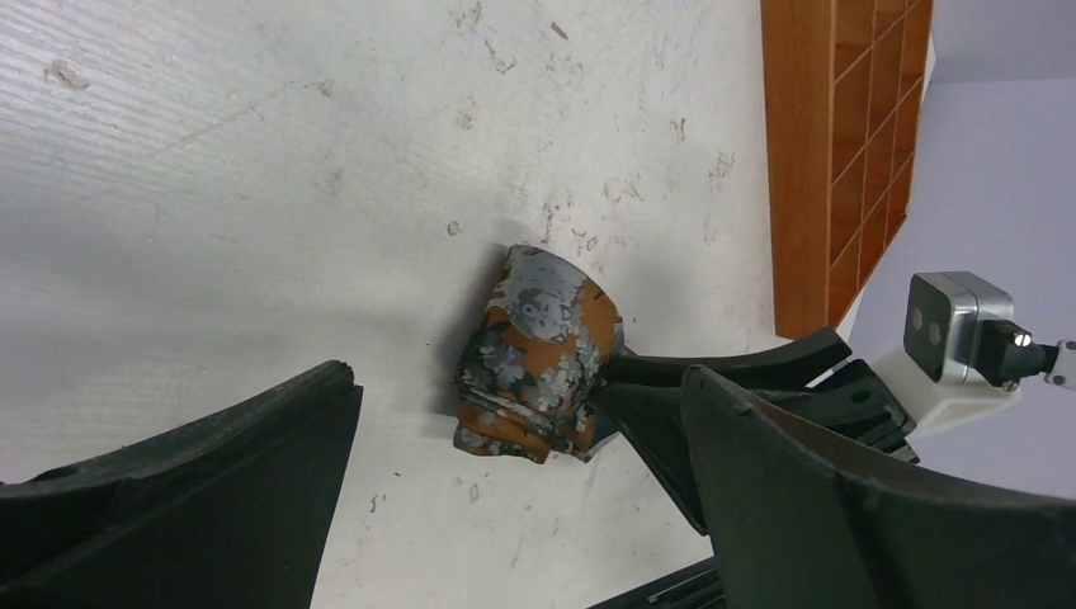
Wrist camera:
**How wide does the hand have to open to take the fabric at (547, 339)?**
6.3 centimetres

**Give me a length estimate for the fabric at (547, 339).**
9.0 centimetres

